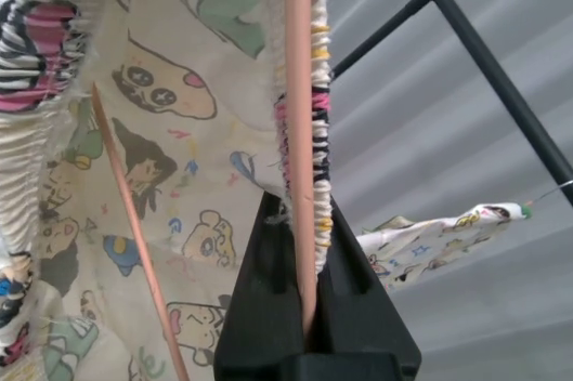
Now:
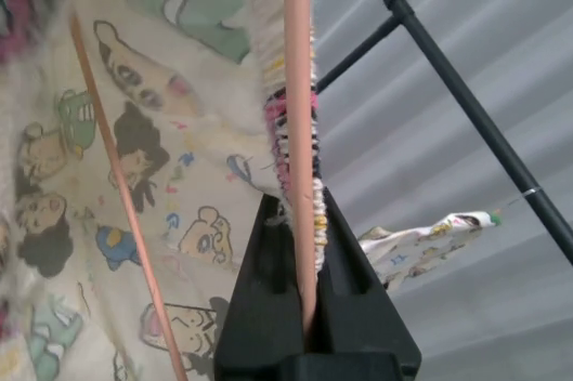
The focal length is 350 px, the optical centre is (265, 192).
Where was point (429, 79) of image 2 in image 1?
[458, 59]
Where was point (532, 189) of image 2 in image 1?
[570, 181]
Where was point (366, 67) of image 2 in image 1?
[387, 49]
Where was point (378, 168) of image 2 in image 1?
[396, 155]
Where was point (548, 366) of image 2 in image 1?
[568, 363]
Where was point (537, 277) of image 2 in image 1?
[561, 272]
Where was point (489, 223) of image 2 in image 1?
[519, 215]
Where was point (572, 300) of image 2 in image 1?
out of view
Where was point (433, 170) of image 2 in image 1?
[455, 158]
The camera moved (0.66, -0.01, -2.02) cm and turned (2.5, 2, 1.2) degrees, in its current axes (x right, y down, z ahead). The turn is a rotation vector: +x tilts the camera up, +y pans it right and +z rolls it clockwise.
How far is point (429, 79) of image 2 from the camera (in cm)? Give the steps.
Same point in image 1: (458, 59)
Lens distortion: small
Without the rotation = (458, 59) rotated by (-2.5, -2, -1.2) degrees = (437, 75)
Shift in x = 437 − 429 = 8 px, too small to triangulate
Depth by eye ≈ 114.9 cm
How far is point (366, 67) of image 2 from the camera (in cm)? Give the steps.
Same point in image 1: (387, 49)
Lens distortion: small
Without the rotation = (387, 49) rotated by (-2.5, -2, -1.2) degrees = (369, 66)
Shift in x = 369 − 366 = 3 px, too small to triangulate
Depth by eye ≈ 130.3 cm
